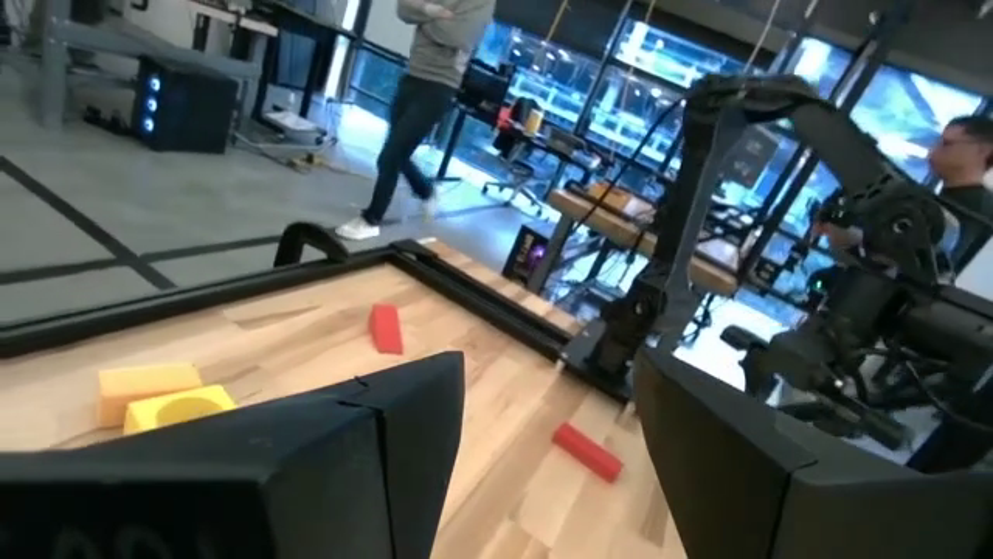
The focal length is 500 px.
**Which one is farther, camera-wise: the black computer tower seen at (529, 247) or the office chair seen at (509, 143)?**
the office chair

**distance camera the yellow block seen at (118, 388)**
35.0 cm

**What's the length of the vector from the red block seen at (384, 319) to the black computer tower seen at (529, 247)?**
230.0 cm

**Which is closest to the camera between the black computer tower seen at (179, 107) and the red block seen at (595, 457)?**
the red block

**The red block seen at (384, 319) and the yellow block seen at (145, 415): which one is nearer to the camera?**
the yellow block

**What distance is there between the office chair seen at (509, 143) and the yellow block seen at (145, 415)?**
463.6 cm

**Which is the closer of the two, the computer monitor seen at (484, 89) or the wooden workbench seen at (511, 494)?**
the wooden workbench

